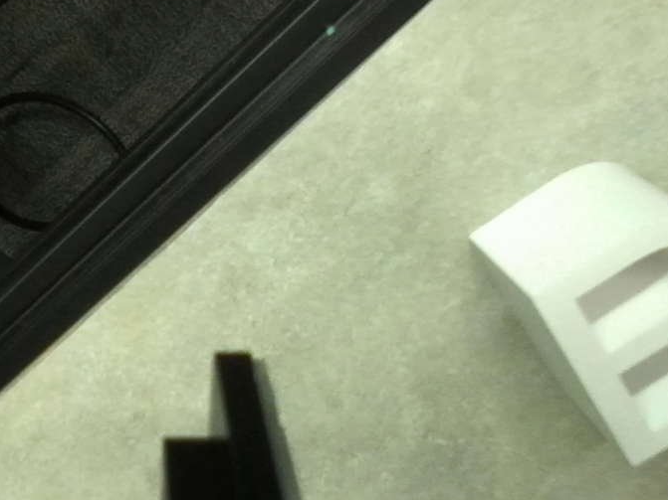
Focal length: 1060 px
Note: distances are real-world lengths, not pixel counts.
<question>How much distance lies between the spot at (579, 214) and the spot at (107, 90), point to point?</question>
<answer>1.009 m.</answer>
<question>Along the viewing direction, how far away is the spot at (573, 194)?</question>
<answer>0.294 m.</answer>
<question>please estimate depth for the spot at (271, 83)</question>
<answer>0.278 m.</answer>
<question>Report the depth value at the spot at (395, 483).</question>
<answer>0.329 m.</answer>
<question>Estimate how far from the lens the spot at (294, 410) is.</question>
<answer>0.309 m.</answer>
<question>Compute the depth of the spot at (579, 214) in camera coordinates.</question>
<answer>0.286 m.</answer>
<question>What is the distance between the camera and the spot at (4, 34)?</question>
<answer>1.177 m.</answer>
